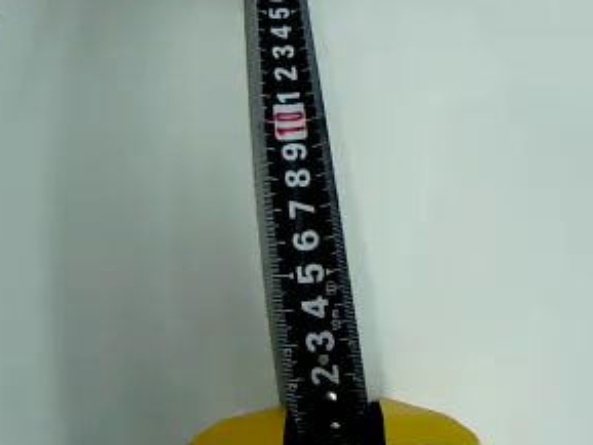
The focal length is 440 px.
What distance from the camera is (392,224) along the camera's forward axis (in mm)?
140

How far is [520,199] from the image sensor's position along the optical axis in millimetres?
136

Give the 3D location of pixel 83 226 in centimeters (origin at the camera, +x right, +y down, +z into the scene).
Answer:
(-8.3, 0.2, 15.4)

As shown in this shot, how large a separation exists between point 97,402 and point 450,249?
13.6 cm

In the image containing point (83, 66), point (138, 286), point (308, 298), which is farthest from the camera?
point (83, 66)

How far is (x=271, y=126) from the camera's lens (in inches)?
5.40

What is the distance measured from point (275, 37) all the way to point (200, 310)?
3.87 inches

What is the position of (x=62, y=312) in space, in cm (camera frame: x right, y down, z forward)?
(-9.0, 3.5, 14.7)

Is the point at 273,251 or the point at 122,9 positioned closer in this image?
the point at 273,251

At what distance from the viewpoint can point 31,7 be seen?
0.19 m

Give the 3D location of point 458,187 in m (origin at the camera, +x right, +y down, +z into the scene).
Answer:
(0.055, -0.012, 0.139)

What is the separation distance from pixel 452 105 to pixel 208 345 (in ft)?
0.39

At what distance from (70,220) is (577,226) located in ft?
0.62

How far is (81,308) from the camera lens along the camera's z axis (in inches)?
5.77

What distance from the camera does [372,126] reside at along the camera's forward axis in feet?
0.49

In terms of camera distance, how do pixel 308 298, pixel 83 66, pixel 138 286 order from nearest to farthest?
pixel 308 298 < pixel 138 286 < pixel 83 66

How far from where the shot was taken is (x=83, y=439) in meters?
0.14

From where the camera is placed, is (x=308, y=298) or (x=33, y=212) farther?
(x=33, y=212)

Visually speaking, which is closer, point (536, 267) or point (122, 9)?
point (536, 267)

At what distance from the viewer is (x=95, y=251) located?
15.1cm

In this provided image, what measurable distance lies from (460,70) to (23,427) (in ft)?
0.74

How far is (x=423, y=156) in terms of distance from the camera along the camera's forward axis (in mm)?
143

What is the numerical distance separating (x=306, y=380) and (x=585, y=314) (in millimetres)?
97
